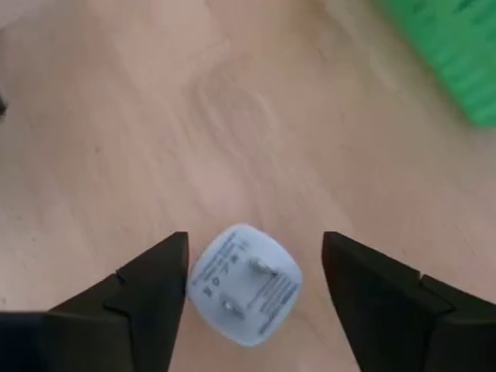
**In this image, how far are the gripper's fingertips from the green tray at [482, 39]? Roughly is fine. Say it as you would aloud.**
ten centimetres

